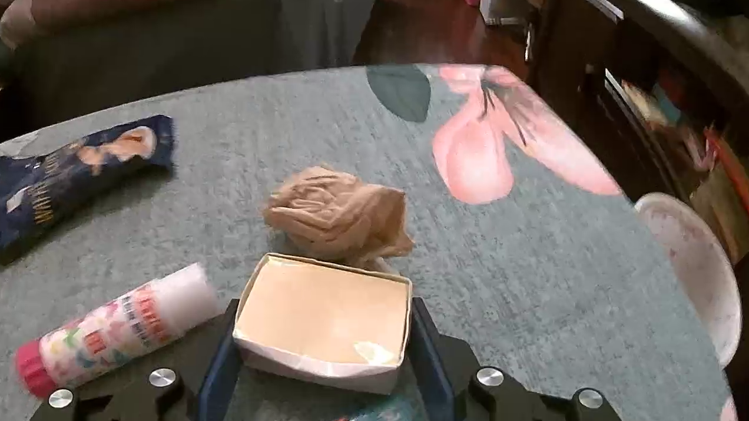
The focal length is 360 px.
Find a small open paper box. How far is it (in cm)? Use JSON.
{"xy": [325, 322], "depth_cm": 10.4}
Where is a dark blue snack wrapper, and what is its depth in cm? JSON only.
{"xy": [71, 182], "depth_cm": 15.2}
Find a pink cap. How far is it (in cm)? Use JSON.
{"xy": [35, 369], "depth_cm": 8.9}
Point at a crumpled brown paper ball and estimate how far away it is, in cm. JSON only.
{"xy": [336, 217], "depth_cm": 11.9}
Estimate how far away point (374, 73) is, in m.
0.245
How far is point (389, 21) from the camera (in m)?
1.602
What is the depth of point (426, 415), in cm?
10.5
